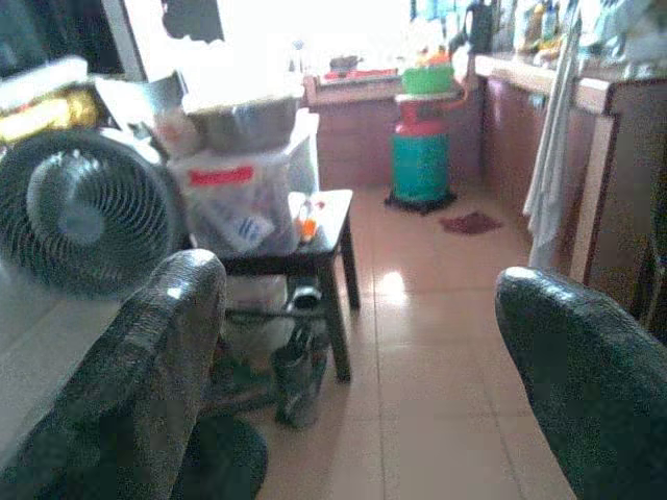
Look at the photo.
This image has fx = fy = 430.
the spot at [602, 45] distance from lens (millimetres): 1072
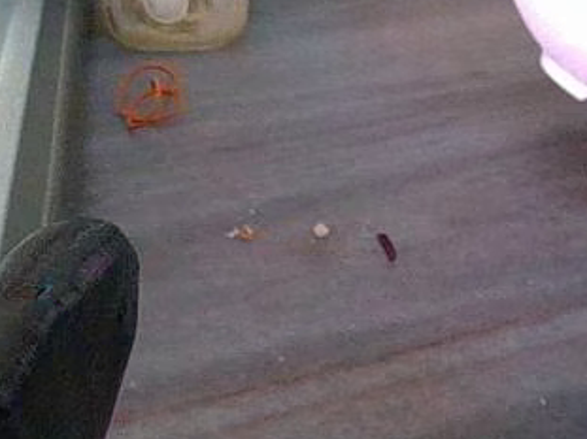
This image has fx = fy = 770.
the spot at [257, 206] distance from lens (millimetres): 195
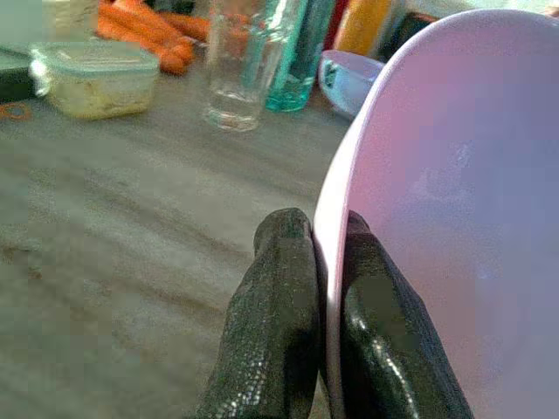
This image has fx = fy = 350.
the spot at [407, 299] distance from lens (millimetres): 61
